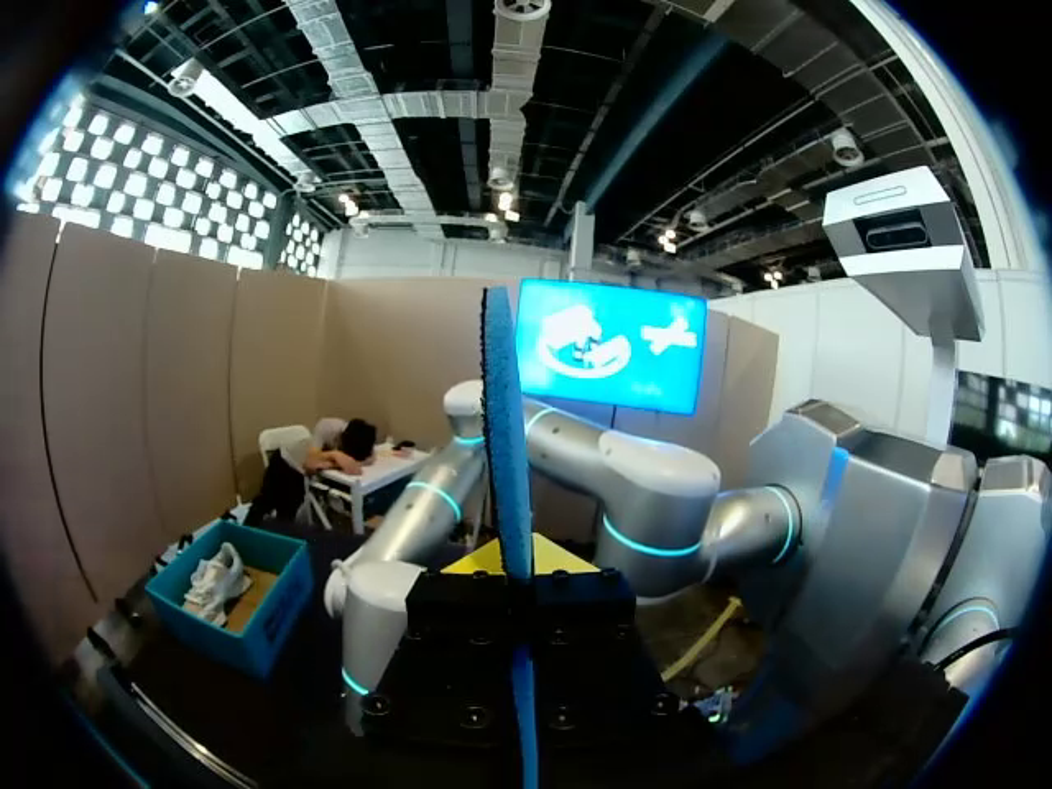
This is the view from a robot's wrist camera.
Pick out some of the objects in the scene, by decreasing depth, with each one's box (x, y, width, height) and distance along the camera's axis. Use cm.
- white chair: [258, 426, 74, 105]; 198.6 cm
- white table: [311, 444, 120, 90]; 178.4 cm
- large display screen: [516, 279, 191, 135]; 178.4 cm

